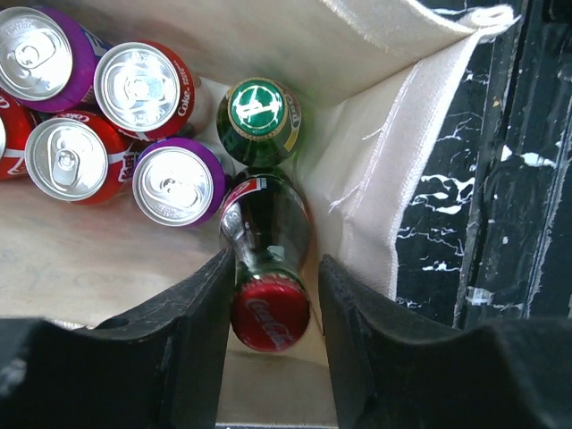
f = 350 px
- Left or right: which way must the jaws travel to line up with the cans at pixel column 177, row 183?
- That's left.
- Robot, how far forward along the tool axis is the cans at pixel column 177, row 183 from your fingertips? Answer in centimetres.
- About 8.6 centimetres.
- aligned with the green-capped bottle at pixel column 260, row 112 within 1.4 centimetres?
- no
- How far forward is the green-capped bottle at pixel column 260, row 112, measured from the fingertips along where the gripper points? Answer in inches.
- 2.3 inches along the approach axis.
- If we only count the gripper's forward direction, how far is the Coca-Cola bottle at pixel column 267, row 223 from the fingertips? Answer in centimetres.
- The Coca-Cola bottle at pixel column 267, row 223 is 1.9 centimetres ahead.
